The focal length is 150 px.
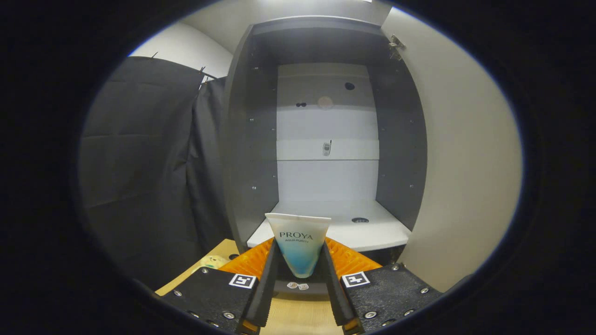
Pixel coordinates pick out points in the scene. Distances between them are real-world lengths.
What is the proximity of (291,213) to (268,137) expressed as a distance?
25.7cm

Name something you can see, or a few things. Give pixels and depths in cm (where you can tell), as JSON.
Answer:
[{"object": "light wooden tabletop", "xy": [298, 316]}, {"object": "pale cabinet door", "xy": [460, 153]}, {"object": "white-and-blue cosmetic tube", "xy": [298, 244], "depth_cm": 11.6}, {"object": "small latch", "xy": [327, 148], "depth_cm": 48.3}, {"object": "dark grey cabinet", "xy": [249, 140], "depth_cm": 29.7}]

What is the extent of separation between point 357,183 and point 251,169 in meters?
0.343

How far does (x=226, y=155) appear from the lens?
21.7 cm

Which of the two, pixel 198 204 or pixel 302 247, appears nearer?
pixel 302 247

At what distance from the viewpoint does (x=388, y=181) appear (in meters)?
0.396

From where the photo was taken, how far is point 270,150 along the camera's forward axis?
1.420 feet

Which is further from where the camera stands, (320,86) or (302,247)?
(320,86)

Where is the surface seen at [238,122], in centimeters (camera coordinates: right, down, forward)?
(-11.5, -10.7, 24.5)

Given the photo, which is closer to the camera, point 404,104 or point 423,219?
point 423,219

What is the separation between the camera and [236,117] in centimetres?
23.8

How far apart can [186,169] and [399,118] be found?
105.7 centimetres

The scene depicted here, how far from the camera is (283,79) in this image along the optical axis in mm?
474

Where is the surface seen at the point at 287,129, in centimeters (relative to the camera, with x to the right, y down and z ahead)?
(-5.0, -17.1, 49.0)

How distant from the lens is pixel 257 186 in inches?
13.23

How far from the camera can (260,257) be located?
0.101 m

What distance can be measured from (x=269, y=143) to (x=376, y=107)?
1.288ft

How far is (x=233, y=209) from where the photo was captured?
0.231 m
